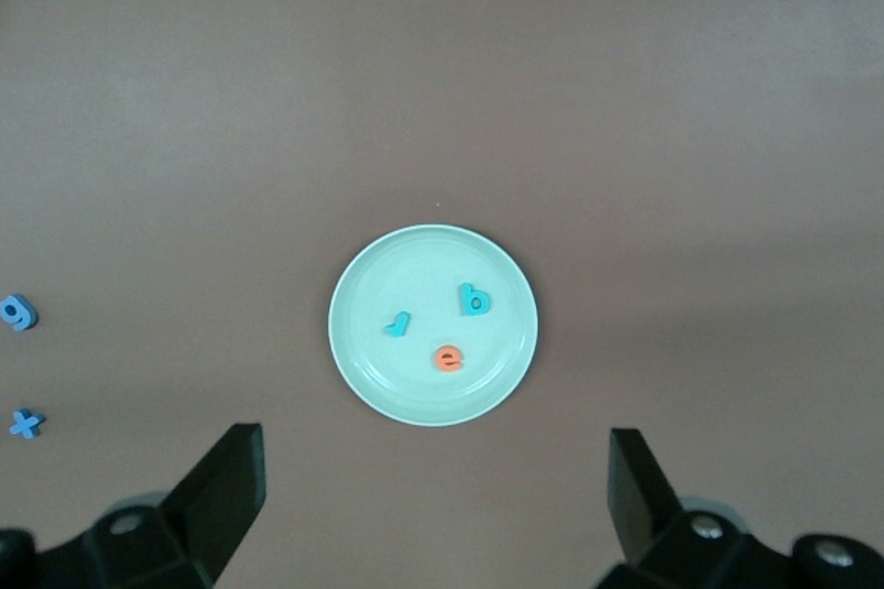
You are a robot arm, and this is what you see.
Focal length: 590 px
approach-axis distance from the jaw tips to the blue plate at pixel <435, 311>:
0.411 m.
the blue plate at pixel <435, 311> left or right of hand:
Left.
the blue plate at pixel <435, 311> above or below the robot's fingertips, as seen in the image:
Above.
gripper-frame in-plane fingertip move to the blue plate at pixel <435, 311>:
0.030 m left; 0.072 m down.
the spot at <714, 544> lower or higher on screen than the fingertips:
Lower.
